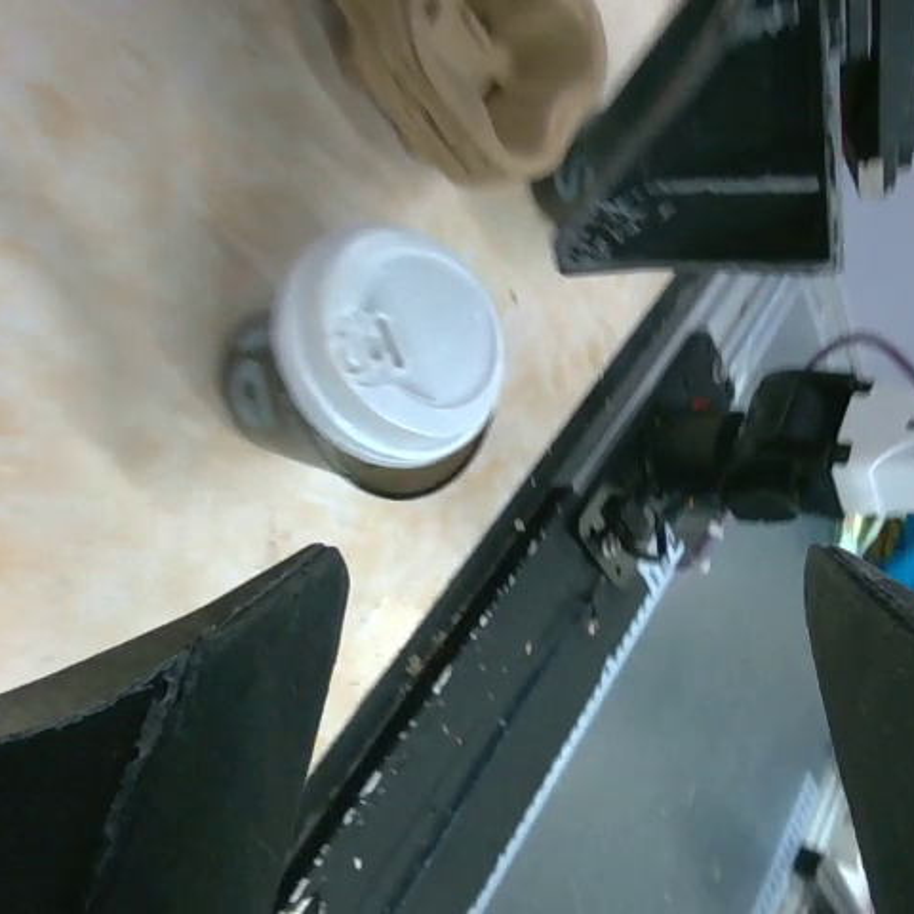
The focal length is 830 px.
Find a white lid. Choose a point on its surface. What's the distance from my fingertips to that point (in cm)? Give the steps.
Where the fingertips would meet: at (571, 564), depth ≈ 14.9 cm
White lid: at (387, 328), depth ≈ 28.9 cm
Ahead = object depth - fingertip depth = 28.9 - 14.9 = 14.0 cm
Right of the fingertips ≈ -6.5 cm
Down from the fingertips ≈ -6.4 cm
Straight-line distance = √(ahead² + right² + down²) = √(14.0² + (-6.5)² + (-6.4)²) = 16.7 cm
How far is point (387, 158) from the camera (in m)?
0.40
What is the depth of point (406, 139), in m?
0.37
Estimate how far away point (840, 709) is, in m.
0.13
